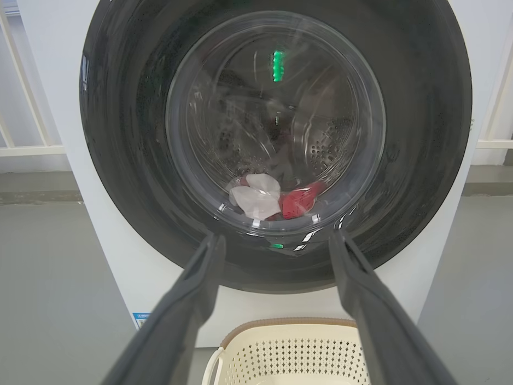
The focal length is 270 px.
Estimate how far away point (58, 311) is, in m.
0.630
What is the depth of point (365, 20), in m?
0.275
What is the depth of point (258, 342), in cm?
47.0
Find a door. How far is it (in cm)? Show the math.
Position in the image: (126, 165)
Endpoints: (87, 147), (464, 147)
Apparent size = 464 - 87 = 377 px
Actual size ≈ 45.6 cm
Distance from the camera = focal length · actual size / apparent size = 270 · 45.6 / 377 = 32.7 cm
